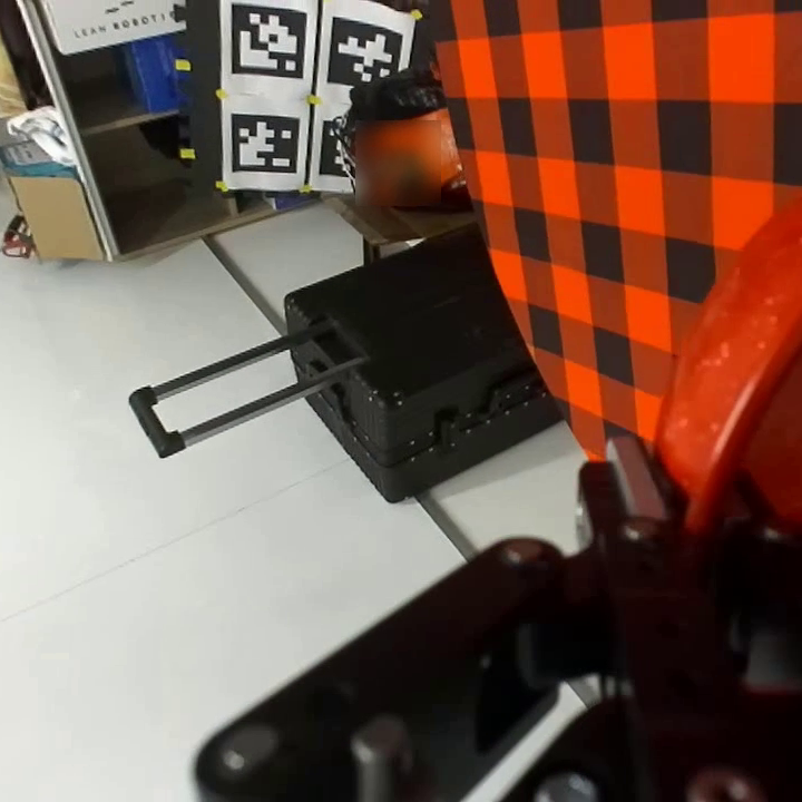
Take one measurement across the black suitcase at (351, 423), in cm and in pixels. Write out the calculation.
True size: about 46.7 cm
Edge pixels: (292, 292), (385, 499)
Size in the image = sqrt((385 - 292)^2 + (499 - 292)^2) = 227 px
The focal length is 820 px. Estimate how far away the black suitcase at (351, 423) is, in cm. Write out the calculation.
Depth = focal length * true size / size in the image = 820 * 46.7 / 227 = 168.7 cm
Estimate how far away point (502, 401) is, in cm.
168.3
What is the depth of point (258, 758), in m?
0.083
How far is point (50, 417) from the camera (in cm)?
185.2
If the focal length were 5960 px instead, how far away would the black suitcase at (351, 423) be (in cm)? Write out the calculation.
Depth = focal length * true size / size in the image = 5960 * 46.7 / 227 = 1226.1 cm
